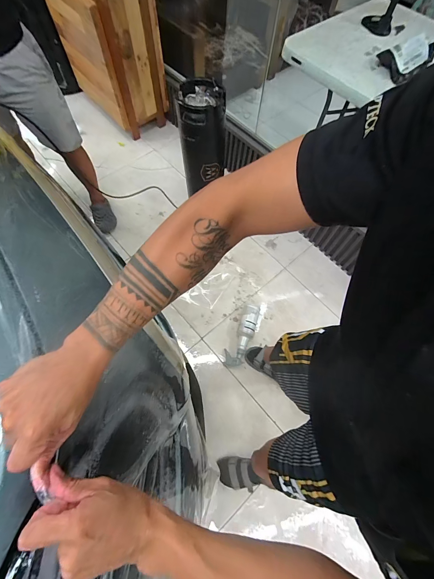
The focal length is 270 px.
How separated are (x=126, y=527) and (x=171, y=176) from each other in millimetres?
1981

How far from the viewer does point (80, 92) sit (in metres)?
2.11

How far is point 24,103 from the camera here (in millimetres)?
1022

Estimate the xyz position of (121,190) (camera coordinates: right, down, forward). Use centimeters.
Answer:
(-66.9, -68.9, 187.2)

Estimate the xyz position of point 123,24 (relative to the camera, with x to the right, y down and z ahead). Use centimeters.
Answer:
(-48.9, -139.2, 140.9)

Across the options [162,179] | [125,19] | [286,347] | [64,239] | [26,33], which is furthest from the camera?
[162,179]

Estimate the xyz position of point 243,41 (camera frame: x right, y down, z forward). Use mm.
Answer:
(200, -1853, 2009)

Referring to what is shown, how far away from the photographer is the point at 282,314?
4.730 feet

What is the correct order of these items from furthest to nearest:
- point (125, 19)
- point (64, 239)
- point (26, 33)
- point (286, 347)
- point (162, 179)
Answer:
point (162, 179) > point (125, 19) > point (26, 33) > point (286, 347) > point (64, 239)

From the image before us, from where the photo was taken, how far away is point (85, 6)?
1.28m

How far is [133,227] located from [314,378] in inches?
55.73

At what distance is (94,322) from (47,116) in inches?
47.32

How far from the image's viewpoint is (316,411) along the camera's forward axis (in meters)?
0.52

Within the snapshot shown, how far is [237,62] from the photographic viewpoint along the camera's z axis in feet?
6.68

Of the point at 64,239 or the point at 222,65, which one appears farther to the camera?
the point at 222,65

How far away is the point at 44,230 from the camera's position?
1.537 feet

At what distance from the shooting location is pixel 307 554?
0.26 metres

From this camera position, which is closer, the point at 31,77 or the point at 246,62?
the point at 31,77

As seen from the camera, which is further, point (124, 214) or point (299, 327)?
point (124, 214)

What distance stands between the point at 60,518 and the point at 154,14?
2.12 m

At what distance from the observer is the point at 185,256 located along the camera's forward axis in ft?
0.88

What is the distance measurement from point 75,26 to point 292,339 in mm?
1980

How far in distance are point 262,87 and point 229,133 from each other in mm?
1026
